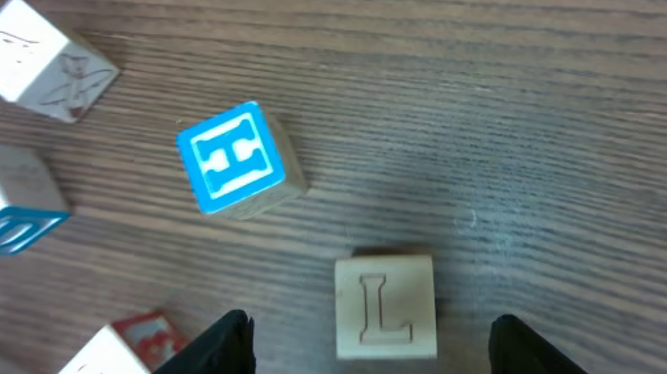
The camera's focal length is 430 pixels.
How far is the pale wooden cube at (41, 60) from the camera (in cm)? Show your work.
Real span: about 3.2 cm
Edge pixels: (9, 101), (65, 31)
Span in pixels = sqrt((65 - 9)^2 + (101 - 31)^2) = 90 px
Distance from the camera = focal length * real span / span in pixels = 430 * 3.2 / 90 = 15.3 cm
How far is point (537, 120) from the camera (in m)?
0.163
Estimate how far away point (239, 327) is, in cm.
8.9
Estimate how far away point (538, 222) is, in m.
0.157
